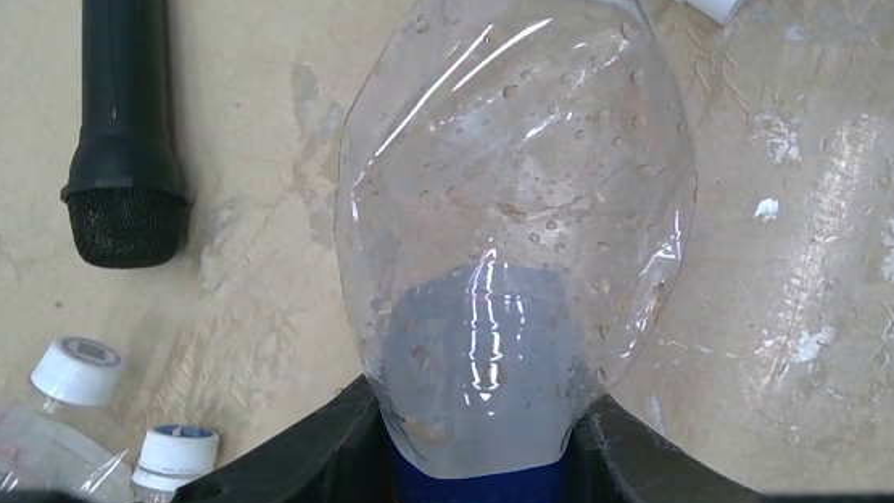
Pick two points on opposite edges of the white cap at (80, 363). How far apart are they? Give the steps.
Physical span ≈ 2.8 cm
Edges: (63, 401), (92, 340)
Span in the image = sqrt((92 - 63)^2 + (401 - 340)^2) = 68 px
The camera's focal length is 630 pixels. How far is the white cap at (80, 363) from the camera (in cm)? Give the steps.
Depth = focal length * physical span / span in the image = 630 * 2.8 / 68 = 25.9 cm
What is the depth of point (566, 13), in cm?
8.1
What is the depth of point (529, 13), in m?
0.080
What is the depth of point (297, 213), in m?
0.299
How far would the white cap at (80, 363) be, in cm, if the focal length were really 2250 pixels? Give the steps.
Depth = focal length * physical span / span in the image = 2250 * 2.8 / 68 = 92.6 cm
